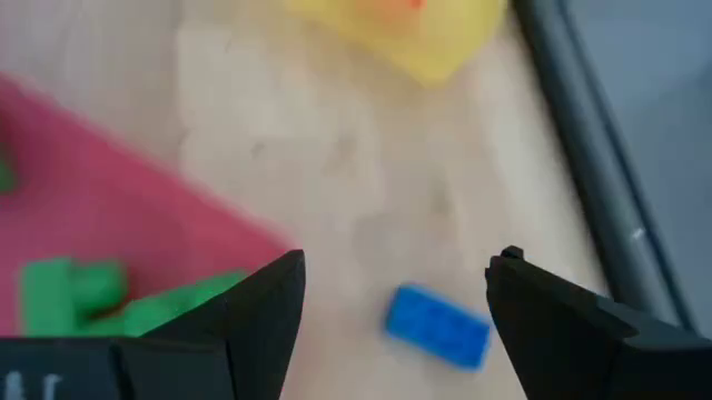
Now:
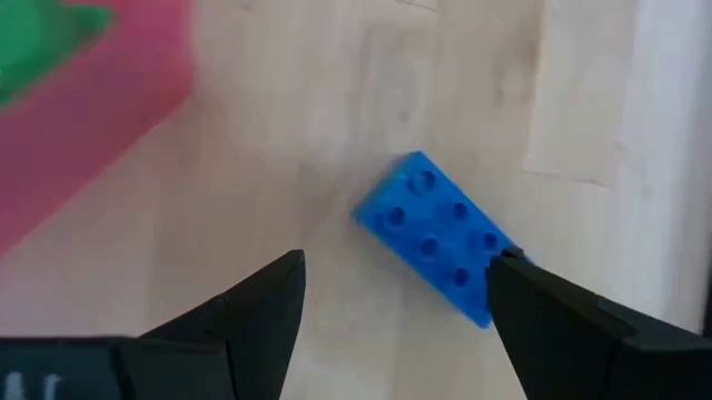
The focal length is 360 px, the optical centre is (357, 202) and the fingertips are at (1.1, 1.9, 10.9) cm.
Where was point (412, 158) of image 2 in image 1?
[405, 287]
